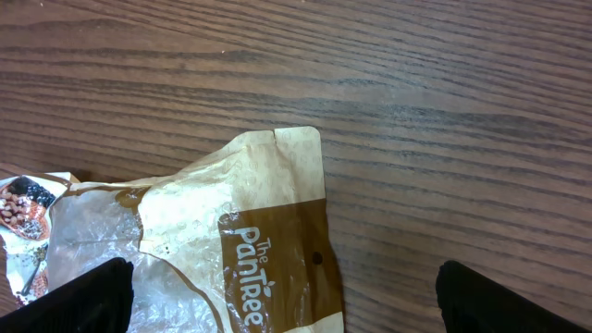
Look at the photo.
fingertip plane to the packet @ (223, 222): 60 mm.
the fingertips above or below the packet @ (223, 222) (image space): Below.
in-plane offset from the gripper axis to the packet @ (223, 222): 37 mm to the left; 22 mm down.
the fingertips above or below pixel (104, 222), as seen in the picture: Below.
